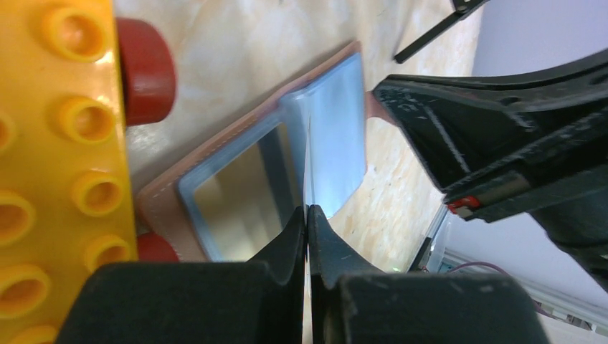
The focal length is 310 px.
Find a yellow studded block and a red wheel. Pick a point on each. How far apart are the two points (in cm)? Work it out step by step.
Yellow studded block: at (66, 208), depth ≈ 6.3 cm
Red wheel: at (146, 62), depth ≈ 7.1 cm
Difference across the image ≈ 3.5 cm
Depth difference = 7.1 - 6.3 = 0.8 cm
Distance = sqrt(difference across the image^2 + depth difference^2) = sqrt(3.5^2 + 0.8^2) = 3.6 cm
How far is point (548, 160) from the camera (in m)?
0.148
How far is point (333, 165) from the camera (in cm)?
18.8
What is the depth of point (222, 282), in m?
0.033
